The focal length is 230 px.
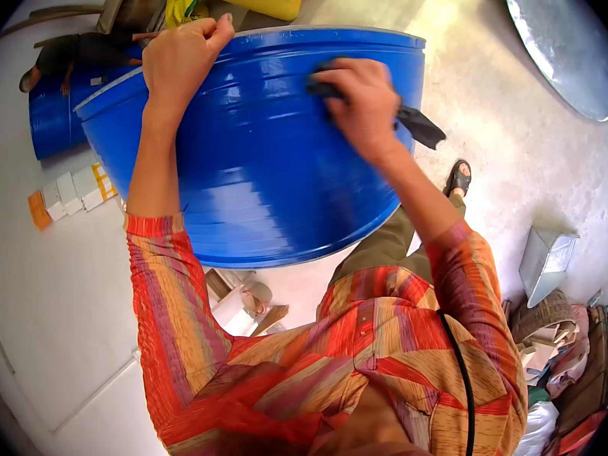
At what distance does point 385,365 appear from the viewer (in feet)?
0.664

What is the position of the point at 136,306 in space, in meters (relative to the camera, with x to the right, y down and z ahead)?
(-0.194, 0.092, 0.209)

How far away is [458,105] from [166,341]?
1.244 m

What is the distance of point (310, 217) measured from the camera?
1.597 feet

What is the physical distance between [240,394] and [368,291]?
0.374 metres

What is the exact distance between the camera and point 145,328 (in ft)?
0.602

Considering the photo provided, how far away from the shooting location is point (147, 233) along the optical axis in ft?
0.746

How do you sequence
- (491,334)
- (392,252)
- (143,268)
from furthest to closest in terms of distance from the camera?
(392,252) > (143,268) > (491,334)

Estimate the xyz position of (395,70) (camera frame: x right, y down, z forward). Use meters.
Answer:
(0.219, -0.373, 0.432)

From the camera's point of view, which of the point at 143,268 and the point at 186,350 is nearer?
the point at 186,350

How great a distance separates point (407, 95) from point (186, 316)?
618 millimetres

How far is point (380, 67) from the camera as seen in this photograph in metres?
0.216

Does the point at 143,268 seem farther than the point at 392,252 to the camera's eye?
No

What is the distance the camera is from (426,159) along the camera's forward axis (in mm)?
981

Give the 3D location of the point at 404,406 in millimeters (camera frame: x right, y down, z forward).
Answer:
(88, 153, 144)

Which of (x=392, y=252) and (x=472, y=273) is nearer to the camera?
(x=472, y=273)

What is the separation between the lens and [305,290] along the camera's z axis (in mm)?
1890

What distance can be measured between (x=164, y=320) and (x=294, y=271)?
168.2 centimetres

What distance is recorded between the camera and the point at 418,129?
0.337 metres

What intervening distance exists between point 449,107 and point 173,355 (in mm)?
1217

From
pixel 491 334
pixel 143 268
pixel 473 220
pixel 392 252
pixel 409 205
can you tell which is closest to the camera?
pixel 491 334

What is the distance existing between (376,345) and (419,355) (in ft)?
0.165

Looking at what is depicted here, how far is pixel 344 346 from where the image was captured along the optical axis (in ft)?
0.739
